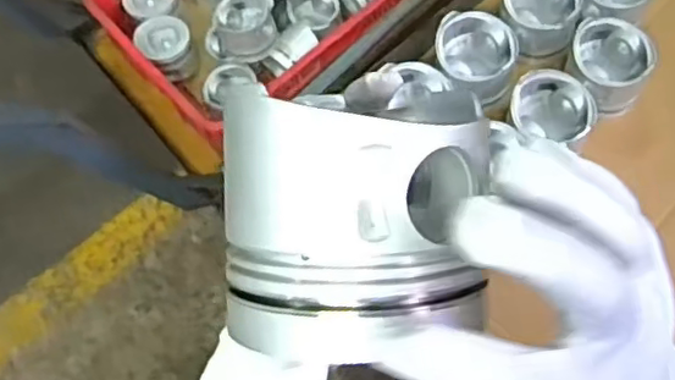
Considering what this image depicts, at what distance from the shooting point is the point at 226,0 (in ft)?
4.59

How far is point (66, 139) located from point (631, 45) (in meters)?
0.69

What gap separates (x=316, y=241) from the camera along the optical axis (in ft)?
0.85

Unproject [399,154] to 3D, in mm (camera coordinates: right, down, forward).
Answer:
(22, -12, 247)

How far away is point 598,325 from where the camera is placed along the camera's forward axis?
23.3 cm

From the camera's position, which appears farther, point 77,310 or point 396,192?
point 77,310

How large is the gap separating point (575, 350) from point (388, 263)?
68mm

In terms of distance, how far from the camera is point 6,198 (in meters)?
1.66

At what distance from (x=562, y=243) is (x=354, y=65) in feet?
2.37

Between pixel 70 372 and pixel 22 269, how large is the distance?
279 mm

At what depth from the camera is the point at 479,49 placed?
3.085 ft

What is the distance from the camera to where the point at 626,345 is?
243 mm

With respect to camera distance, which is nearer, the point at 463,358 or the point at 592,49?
the point at 463,358

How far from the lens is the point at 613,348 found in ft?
0.79

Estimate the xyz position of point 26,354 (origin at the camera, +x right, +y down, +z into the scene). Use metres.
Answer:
(-0.586, 0.313, 1.532)

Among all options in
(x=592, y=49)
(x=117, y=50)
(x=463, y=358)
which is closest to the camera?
(x=463, y=358)

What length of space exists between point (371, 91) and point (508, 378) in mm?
144

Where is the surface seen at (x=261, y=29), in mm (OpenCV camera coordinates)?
(-132, -293, 1363)

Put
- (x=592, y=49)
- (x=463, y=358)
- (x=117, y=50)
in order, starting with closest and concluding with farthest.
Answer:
1. (x=463, y=358)
2. (x=592, y=49)
3. (x=117, y=50)

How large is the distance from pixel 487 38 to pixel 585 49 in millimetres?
130

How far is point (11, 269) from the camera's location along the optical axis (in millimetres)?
1662

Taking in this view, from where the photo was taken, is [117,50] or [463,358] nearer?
[463,358]

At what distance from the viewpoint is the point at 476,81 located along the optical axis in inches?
34.14
